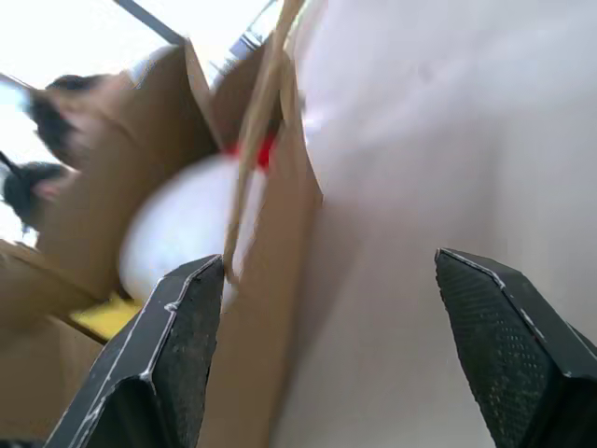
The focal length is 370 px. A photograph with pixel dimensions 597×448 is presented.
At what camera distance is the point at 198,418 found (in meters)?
0.074

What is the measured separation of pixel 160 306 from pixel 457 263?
0.224 feet

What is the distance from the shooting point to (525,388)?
6.2 centimetres

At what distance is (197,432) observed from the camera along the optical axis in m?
0.074

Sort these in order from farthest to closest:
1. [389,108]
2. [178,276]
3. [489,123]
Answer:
1. [389,108]
2. [489,123]
3. [178,276]

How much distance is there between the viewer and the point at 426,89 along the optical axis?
9.17 inches

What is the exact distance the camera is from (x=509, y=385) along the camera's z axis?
0.218 ft

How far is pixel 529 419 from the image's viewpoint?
0.202 feet

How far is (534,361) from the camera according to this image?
6.0 centimetres

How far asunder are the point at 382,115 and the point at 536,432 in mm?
227

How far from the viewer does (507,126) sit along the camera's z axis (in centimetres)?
17.0

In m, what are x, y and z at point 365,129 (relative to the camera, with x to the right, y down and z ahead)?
(0.052, -0.068, 0.266)

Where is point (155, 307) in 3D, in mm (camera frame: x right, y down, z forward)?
(-26, 16, 68)

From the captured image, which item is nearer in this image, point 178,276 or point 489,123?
point 178,276

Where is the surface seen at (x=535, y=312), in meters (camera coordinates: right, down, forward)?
(0.043, 0.016, 0.064)

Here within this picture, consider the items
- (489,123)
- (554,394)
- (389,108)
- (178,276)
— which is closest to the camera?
(554,394)

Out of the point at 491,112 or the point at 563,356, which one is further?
the point at 491,112

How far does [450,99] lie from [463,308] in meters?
0.163

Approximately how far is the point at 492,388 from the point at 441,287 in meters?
0.033

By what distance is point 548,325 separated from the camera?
6.2cm

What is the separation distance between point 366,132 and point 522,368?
0.220 meters

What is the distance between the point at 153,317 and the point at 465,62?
0.745ft

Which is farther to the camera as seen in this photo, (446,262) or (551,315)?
(446,262)
